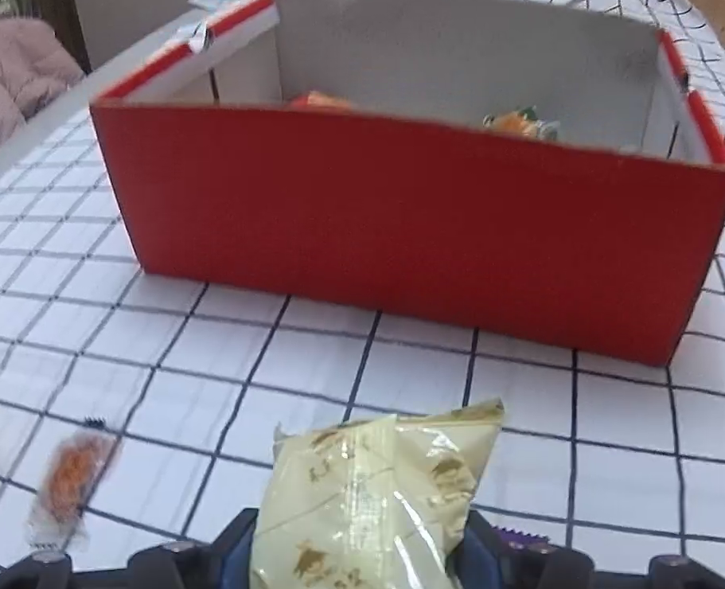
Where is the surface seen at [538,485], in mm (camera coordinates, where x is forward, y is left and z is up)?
(212, -68, -72)

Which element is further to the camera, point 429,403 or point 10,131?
point 10,131

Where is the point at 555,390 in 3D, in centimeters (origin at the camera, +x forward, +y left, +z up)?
(24.6, -8.4, -4.0)

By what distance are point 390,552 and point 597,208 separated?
151mm

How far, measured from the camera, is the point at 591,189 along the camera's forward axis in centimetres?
20.2

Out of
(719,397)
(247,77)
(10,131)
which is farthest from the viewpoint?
(10,131)

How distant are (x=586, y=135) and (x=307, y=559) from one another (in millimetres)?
371

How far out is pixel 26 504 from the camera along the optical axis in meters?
0.21

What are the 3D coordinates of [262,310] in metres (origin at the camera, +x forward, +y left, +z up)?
(0.294, 0.050, -0.007)

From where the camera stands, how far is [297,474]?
12.8 cm

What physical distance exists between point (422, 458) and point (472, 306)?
14.4 cm

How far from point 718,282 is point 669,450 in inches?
5.16

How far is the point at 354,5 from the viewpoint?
38.8 centimetres

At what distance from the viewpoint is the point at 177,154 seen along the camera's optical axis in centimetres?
25.2

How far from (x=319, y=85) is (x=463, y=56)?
0.366 feet

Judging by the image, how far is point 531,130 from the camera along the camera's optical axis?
0.36 m

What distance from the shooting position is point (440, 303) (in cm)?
27.0

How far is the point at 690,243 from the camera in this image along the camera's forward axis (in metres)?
0.20

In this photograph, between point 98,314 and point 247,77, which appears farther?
point 247,77

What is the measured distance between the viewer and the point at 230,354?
10.69 inches

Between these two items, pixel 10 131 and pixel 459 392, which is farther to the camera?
pixel 10 131

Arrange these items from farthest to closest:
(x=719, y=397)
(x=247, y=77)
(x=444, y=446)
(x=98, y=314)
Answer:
(x=247, y=77), (x=98, y=314), (x=719, y=397), (x=444, y=446)

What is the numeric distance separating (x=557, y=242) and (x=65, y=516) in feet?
0.73
